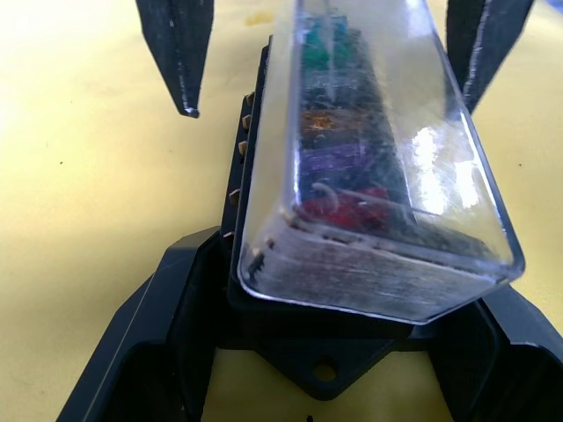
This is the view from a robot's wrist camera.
What's the camera depth reading for the point at (24, 221) in m?

approximately 0.108 metres

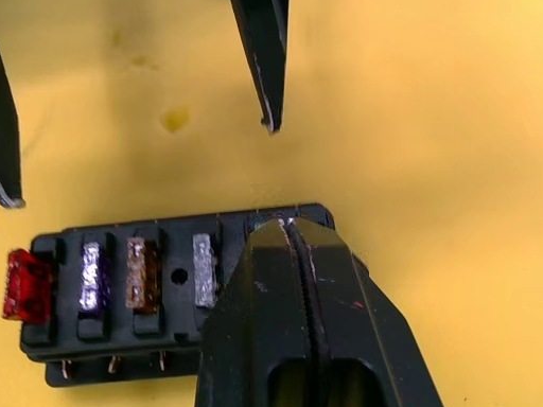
What's the camera depth reading for the point at (58, 235) in m?

approximately 0.120 metres

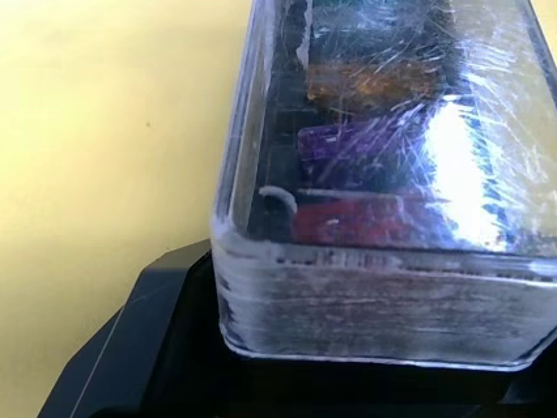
What's the camera depth reading for the small fuses located at (365, 97) in m?

approximately 0.066 metres

